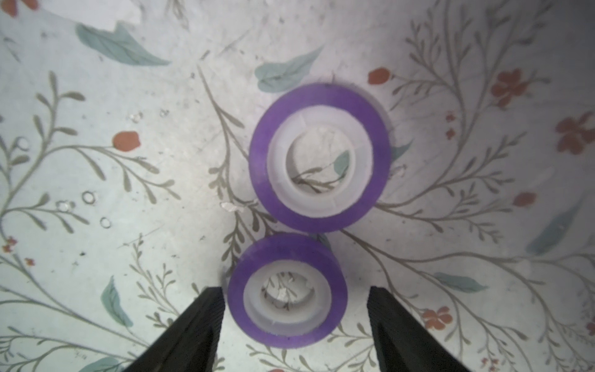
What is the fingertip distance to the purple tape roll seen at x=277, y=327? Tell me briefly.
Answer: Right now, the purple tape roll seen at x=277, y=327 is 20 mm from the gripper tips.
